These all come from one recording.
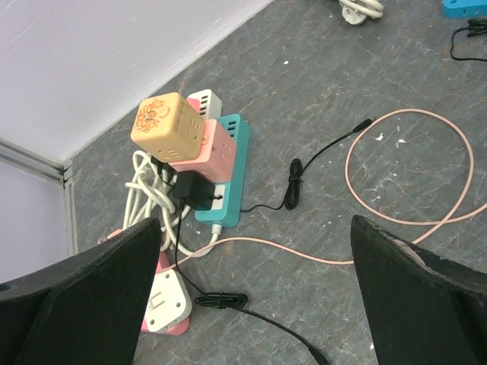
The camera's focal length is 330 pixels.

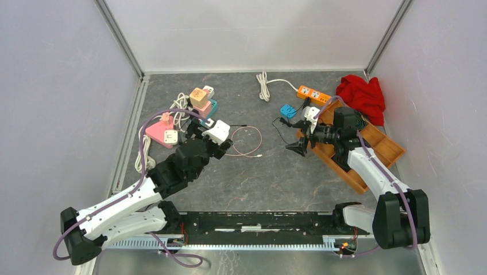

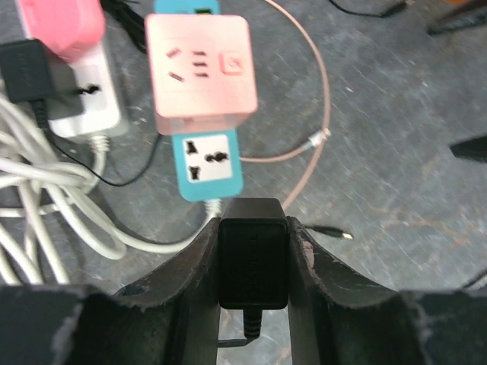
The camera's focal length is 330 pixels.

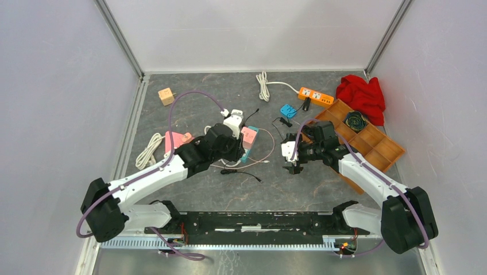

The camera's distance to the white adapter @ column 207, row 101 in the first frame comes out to 515 millimetres.
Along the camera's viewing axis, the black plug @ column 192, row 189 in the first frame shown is 398 millimetres out.
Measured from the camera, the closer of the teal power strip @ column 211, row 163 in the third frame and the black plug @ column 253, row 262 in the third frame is the black plug.
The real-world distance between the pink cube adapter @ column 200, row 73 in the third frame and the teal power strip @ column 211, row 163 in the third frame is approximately 78 millimetres.
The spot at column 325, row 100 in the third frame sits 298 millimetres from the camera.
